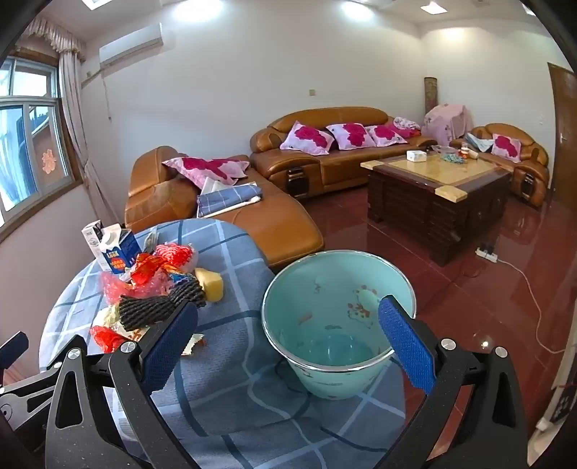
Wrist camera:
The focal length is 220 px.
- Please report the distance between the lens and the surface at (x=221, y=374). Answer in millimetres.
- 215 mm.
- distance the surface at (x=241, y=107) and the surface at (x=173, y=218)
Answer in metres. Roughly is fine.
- 1.84 m.
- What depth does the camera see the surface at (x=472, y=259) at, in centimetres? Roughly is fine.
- 102 cm.
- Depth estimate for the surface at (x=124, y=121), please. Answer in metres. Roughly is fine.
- 1.85 m.
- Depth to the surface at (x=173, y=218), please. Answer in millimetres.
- 1181 mm.
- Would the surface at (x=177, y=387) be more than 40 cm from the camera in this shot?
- No.
